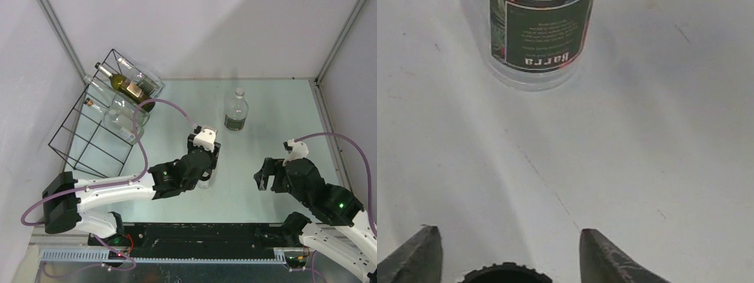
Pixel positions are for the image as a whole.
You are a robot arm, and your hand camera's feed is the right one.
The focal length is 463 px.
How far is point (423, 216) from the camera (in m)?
0.37
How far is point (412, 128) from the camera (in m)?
0.41
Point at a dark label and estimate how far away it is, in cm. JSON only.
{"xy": [540, 7], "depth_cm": 32.6}
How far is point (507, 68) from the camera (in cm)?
39.6
